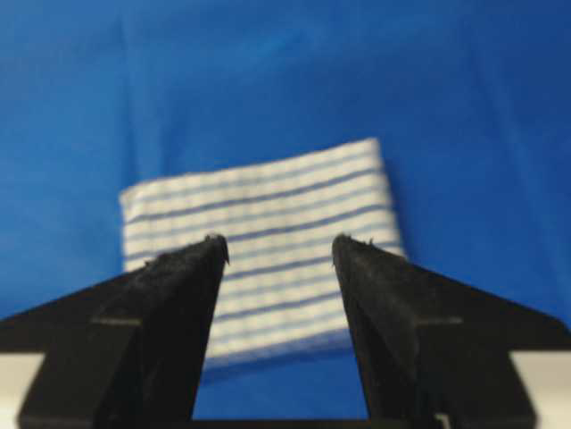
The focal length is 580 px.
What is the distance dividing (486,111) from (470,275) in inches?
5.29

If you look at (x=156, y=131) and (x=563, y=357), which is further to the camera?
(x=156, y=131)

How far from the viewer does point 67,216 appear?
0.41m

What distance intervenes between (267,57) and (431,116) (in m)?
0.14

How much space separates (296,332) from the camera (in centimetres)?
36.9

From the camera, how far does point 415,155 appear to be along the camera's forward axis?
423 millimetres

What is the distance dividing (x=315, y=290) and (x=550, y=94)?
24.1cm

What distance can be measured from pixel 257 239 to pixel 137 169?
0.346ft

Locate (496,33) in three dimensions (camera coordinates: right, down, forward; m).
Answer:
(0.173, -0.153, 0.468)

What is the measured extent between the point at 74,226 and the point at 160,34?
0.18 meters

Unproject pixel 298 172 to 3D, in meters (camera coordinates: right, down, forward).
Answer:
(0.012, -0.036, 0.417)

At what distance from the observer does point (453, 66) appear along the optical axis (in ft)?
1.50

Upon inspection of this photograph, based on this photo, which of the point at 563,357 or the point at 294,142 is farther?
the point at 294,142

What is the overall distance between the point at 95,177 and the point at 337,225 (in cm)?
17.9

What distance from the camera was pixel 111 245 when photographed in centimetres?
39.9

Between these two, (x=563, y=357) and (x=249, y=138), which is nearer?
(x=563, y=357)

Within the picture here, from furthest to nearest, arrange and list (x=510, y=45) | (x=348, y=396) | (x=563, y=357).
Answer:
(x=510, y=45)
(x=348, y=396)
(x=563, y=357)

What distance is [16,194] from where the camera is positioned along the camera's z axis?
1.368ft

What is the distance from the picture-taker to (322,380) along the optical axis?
1.169 feet

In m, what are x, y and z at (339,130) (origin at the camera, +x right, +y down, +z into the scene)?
(0.043, -0.069, 0.433)

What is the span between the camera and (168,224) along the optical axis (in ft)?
1.32

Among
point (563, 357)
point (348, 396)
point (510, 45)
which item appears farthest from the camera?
point (510, 45)

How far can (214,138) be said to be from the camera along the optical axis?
433 millimetres
